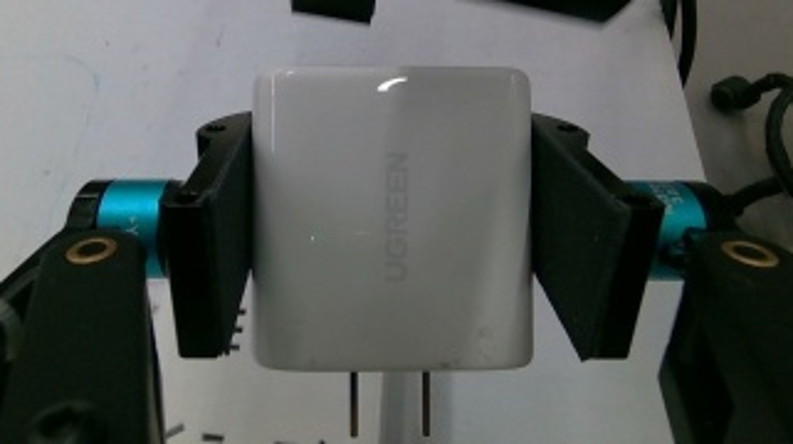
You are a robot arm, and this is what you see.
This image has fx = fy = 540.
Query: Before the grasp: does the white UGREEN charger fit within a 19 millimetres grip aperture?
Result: No.
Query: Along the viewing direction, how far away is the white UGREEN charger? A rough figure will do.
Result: 89 millimetres.
